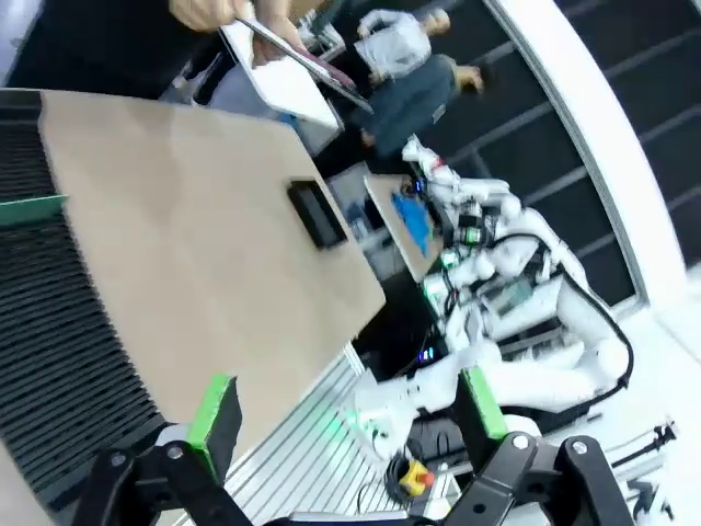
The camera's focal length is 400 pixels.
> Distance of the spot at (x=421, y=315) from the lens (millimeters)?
approx. 1955 millimeters
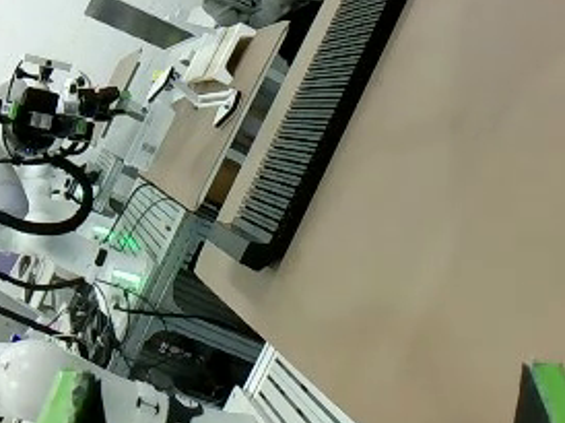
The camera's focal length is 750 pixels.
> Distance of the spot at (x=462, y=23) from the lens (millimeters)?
approx. 757 millimeters
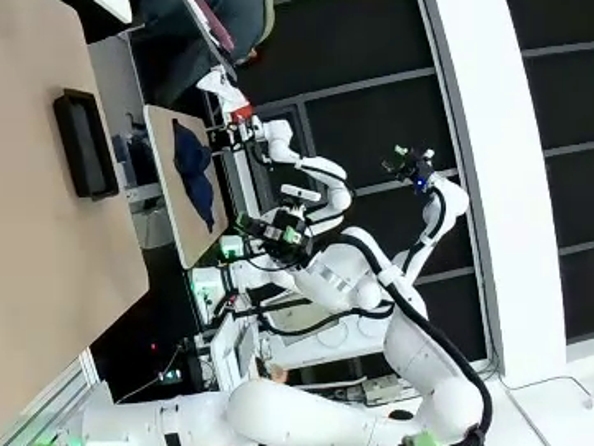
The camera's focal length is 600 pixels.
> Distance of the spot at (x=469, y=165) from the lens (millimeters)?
approx. 4651 millimeters
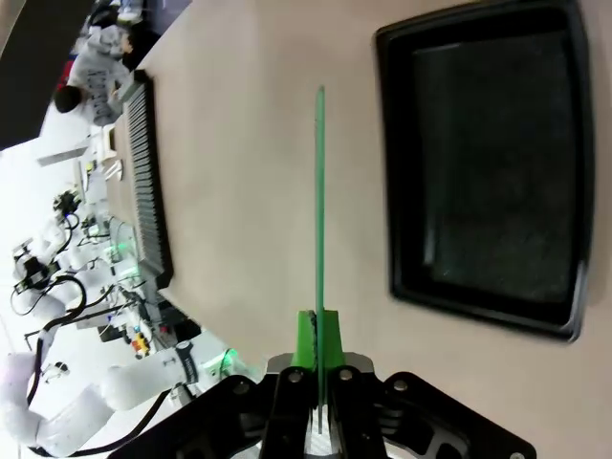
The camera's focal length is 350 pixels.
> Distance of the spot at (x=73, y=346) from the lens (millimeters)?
approx. 3758 millimeters
